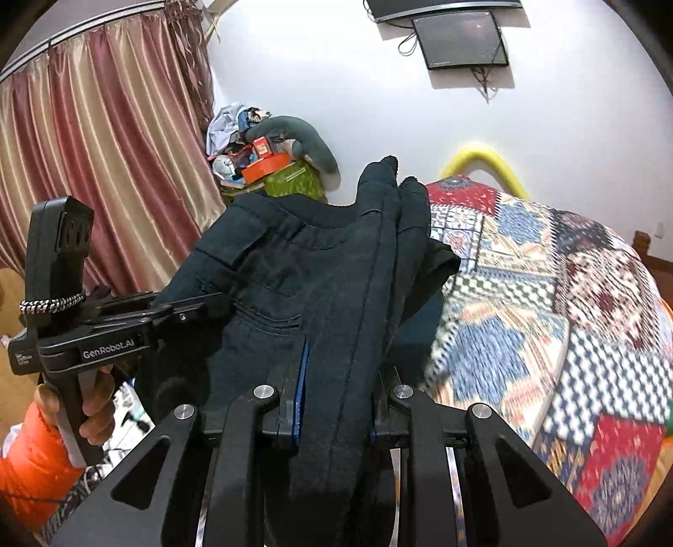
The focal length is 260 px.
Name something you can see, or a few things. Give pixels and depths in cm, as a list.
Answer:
- patchwork quilt (547, 303): 30.6 cm

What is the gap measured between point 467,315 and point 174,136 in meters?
1.849

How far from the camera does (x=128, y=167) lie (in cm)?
110.1

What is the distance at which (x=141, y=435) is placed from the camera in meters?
0.482

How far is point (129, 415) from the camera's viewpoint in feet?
1.745

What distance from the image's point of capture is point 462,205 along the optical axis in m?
0.528

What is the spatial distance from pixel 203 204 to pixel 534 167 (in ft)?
6.428

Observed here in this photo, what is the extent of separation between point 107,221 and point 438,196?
159.3 cm

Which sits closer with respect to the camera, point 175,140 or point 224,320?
point 224,320

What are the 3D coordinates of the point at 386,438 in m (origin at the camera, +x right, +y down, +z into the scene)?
(0.017, 0.046, 0.063)

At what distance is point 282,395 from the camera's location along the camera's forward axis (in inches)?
2.94

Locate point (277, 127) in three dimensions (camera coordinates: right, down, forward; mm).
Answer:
(-295, -893, 1321)

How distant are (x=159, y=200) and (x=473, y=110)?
1805 millimetres

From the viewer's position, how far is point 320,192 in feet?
5.459

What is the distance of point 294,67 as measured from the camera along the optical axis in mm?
1188

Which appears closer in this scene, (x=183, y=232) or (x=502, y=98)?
(x=502, y=98)

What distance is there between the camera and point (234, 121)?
1517 mm

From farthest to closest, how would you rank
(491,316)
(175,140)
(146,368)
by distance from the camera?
1. (175,140)
2. (491,316)
3. (146,368)
